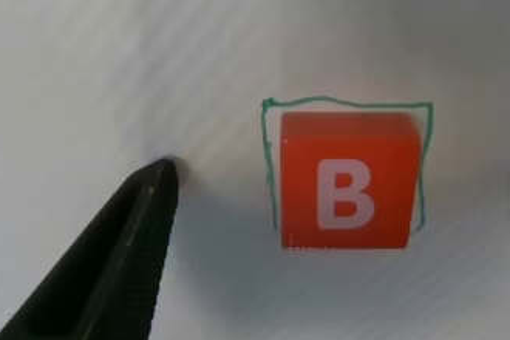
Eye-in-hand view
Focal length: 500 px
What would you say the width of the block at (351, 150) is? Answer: ~0.030 m
